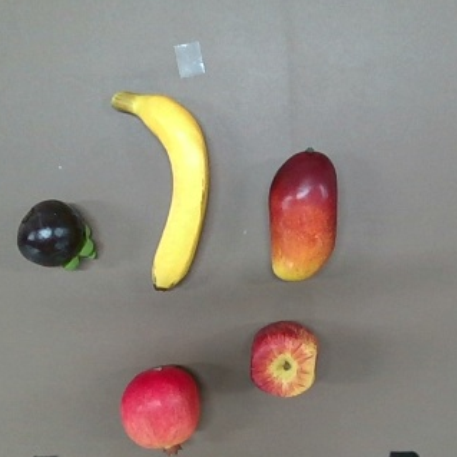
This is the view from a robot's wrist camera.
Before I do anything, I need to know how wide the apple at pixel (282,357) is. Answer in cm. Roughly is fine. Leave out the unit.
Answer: 6
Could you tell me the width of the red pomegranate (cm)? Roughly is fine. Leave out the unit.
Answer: 7
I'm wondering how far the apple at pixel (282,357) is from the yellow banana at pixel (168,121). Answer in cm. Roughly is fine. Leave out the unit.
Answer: 24
